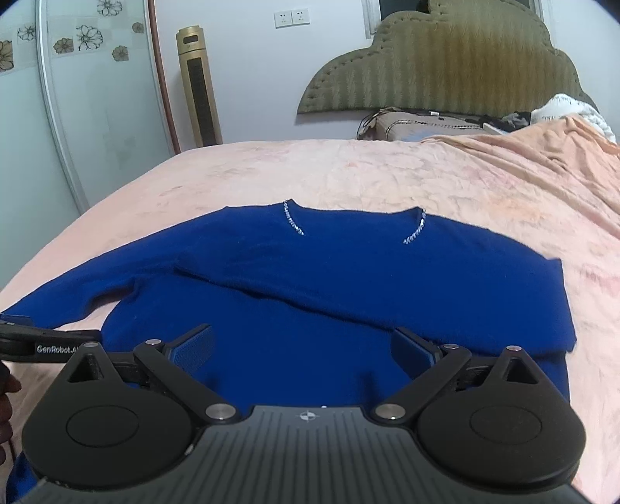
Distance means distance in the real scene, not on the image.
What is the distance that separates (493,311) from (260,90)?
1.460 m

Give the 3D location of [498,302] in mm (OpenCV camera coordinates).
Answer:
(170, 38, 214)

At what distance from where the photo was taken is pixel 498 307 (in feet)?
0.685

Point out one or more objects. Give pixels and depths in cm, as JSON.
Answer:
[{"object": "bed", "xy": [388, 171], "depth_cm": 48.7}, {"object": "blue sweater", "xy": [317, 280], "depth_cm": 26.7}]

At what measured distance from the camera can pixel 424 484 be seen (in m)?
0.035

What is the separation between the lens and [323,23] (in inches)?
41.75

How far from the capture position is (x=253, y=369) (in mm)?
196

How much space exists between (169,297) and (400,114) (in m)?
1.215

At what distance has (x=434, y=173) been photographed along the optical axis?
18.36 inches

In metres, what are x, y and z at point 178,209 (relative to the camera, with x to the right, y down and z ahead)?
(-0.212, -0.081, 0.438)

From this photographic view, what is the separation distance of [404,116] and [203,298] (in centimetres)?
116.1

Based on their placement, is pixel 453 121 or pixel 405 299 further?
pixel 453 121

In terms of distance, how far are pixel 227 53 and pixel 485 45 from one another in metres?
1.340

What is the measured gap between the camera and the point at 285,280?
0.264 meters

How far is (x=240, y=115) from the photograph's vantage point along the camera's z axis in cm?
136.6

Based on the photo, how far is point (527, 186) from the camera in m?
0.390

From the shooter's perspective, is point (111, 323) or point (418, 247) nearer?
point (111, 323)
